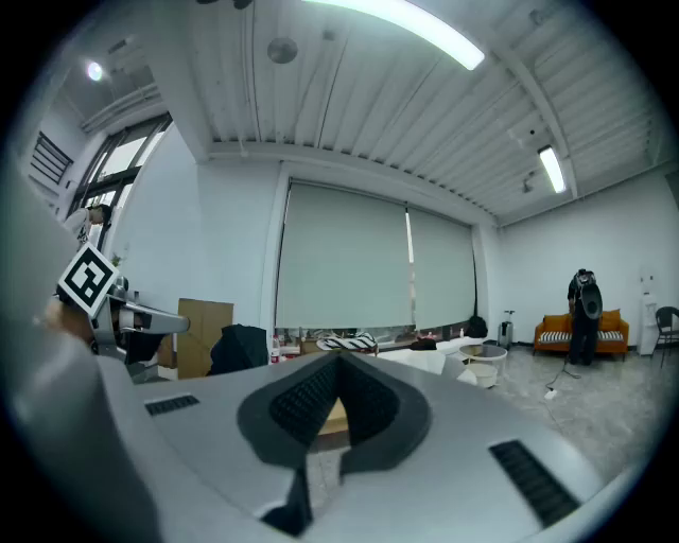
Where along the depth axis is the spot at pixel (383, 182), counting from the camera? ~201.7 cm
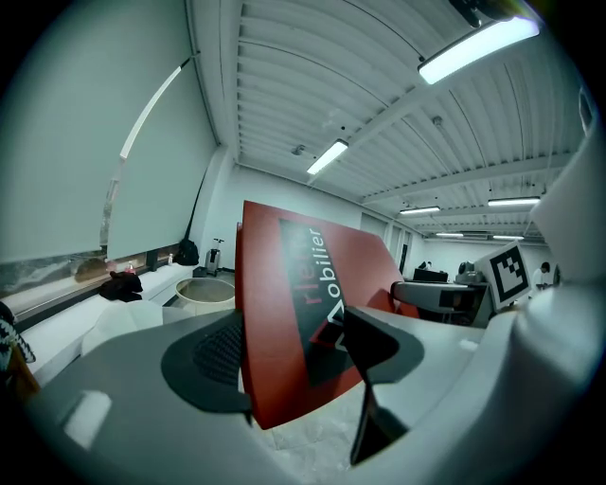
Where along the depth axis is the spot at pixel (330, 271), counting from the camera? ~12.2 cm
